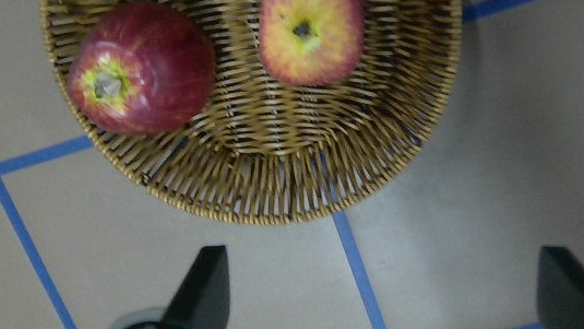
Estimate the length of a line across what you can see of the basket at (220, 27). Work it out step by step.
Real size ≈ 25.1 cm
Opposite edges: (42, 27), (460, 27)
Apparent size = 460 − 42 = 418 px
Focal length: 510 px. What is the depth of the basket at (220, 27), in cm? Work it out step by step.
Depth = focal length × real size / apparent size = 510 × 25.1 / 418 = 30.6 cm
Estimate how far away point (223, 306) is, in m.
0.134
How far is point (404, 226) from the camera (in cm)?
37.5
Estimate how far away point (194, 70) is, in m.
0.299
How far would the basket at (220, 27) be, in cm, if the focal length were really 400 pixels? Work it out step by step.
Depth = focal length × real size / apparent size = 400 × 25.1 / 418 = 24.0 cm
